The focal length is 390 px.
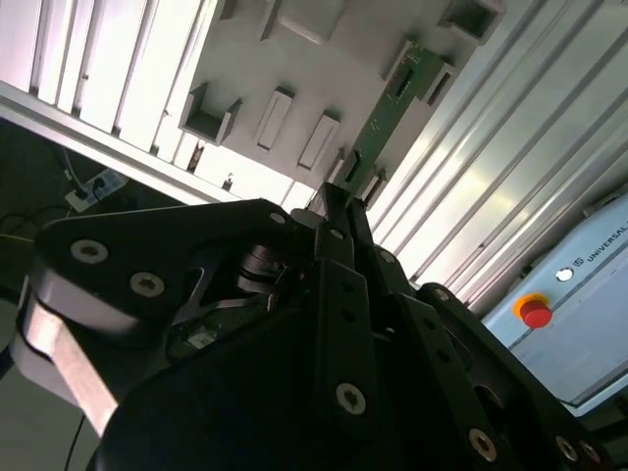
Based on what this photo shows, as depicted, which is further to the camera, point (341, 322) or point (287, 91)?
point (287, 91)

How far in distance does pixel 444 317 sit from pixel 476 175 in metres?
0.316

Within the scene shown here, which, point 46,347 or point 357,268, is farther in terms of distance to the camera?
point 357,268

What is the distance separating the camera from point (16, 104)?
1.223 feet

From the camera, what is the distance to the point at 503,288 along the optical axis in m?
0.461

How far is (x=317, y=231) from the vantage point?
4.81 inches

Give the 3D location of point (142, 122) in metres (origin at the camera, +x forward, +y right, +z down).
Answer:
(0.375, -0.165, -0.108)

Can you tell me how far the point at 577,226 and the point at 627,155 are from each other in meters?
0.081

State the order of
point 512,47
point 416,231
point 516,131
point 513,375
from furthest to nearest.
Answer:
point 416,231 > point 516,131 > point 512,47 > point 513,375

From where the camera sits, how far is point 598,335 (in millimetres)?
451

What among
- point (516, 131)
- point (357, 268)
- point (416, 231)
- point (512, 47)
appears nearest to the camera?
point (357, 268)

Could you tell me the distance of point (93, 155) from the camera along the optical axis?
0.393m

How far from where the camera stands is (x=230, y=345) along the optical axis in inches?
2.78

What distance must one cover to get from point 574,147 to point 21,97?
53.3 centimetres

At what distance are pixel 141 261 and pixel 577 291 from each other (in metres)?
0.469

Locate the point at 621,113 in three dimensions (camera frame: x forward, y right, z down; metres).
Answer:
(0.354, 0.285, -0.111)

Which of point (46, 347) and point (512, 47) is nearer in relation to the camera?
point (46, 347)

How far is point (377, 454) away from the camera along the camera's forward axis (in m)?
0.064

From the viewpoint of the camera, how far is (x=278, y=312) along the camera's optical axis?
0.084 metres

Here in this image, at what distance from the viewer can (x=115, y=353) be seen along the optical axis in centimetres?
6.8

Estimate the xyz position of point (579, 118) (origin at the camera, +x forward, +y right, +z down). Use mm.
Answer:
(358, 249, -107)

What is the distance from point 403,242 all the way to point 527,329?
17.4 cm

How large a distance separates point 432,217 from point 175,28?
306mm
